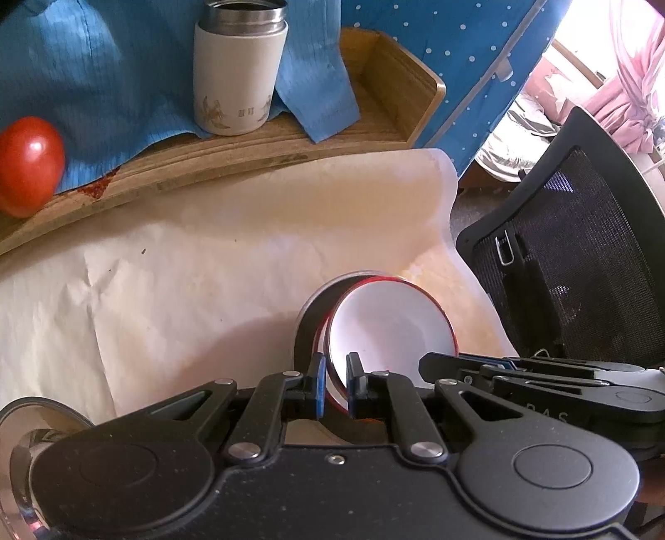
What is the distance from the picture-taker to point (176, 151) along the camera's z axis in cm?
20.0

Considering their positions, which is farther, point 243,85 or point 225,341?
point 225,341

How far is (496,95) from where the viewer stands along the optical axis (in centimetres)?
31.8

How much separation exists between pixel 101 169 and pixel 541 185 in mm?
622

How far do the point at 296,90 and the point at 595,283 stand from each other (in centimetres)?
51.3

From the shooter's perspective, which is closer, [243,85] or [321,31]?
[243,85]

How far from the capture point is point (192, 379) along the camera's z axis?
8.07 inches

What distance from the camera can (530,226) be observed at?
1.675 ft

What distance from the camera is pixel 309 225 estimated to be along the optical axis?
0.277m

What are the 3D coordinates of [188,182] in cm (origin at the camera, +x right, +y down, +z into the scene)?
(-11.0, -7.7, 20.6)

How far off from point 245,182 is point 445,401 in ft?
0.729

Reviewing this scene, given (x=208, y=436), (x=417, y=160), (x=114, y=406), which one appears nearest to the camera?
(x=208, y=436)

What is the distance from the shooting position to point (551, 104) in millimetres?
1552

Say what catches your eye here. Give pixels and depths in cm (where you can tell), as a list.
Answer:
- wooden tray [399, 95]: 26.2 cm
- red tomato [27, 166]
- black mesh chair [582, 257]
- dark round plate [310, 307]
- white thermos cup [239, 70]: 16.5 cm
- shiny metal dish [25, 440]

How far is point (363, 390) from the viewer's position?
0.107 meters

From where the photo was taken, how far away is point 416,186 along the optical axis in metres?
0.273

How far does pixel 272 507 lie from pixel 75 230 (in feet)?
0.930

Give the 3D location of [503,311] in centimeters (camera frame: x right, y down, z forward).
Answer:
(34.5, 5.1, 57.4)
